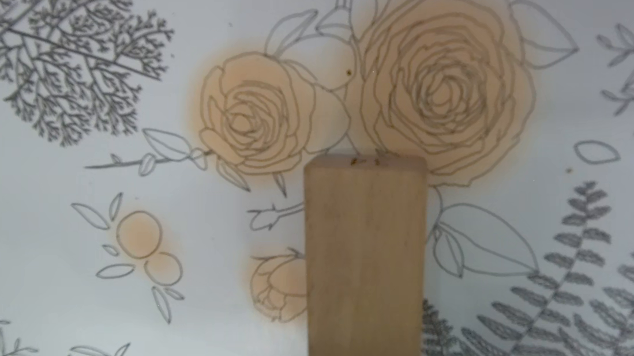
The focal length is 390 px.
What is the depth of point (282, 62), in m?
0.087
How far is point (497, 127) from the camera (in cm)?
8.6
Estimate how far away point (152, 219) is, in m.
0.099
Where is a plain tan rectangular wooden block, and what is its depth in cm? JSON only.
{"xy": [366, 195], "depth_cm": 7.6}
